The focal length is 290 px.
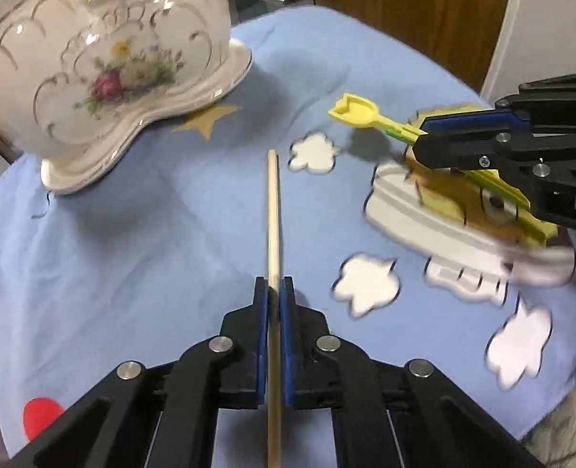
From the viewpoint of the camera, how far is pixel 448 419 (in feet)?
0.18

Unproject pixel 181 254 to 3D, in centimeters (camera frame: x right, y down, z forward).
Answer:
(-5.5, 1.1, 14.4)

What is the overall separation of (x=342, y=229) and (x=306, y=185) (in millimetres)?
32

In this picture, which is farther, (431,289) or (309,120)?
(309,120)

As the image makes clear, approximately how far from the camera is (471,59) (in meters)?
0.33

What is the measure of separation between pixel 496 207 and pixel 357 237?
0.09 meters

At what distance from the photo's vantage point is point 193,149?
177mm

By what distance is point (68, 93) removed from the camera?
11.0 cm

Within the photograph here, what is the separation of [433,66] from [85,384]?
327mm

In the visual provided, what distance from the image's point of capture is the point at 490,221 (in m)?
0.13

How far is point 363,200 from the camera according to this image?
0.15 m

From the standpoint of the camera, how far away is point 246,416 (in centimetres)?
10.8

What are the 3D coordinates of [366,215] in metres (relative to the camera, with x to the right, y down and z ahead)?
(0.040, -0.009, 0.145)

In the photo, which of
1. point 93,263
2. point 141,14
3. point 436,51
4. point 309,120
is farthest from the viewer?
point 436,51

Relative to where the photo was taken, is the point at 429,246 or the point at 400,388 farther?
the point at 429,246

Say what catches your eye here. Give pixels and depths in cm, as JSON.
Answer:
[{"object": "white floral two-part ceramic holder", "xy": [99, 61], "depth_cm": 11.3}, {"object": "wooden chopstick", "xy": [274, 214], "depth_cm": 14.9}, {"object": "blue cloth", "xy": [132, 238], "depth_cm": 15.1}]

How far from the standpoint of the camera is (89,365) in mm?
120

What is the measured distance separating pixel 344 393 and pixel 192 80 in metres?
0.18
